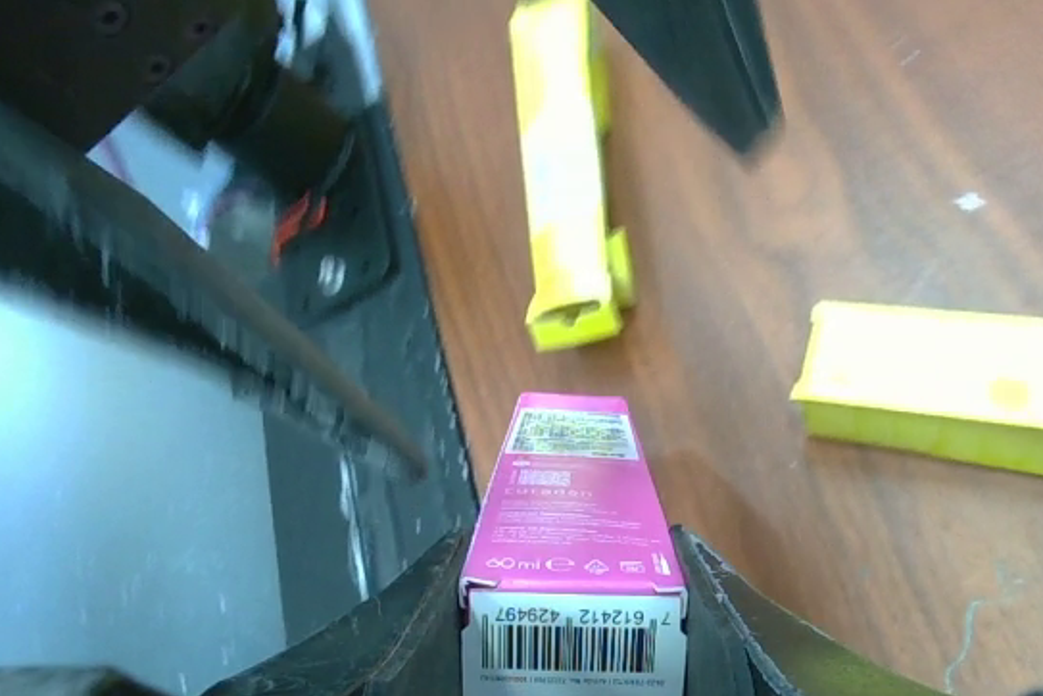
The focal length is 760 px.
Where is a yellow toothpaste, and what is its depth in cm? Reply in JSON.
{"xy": [1038, 395], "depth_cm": 22.1}
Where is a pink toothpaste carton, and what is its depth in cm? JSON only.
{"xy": [573, 591], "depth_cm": 11.6}
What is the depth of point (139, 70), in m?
0.13
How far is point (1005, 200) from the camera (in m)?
0.28
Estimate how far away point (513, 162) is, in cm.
38.4
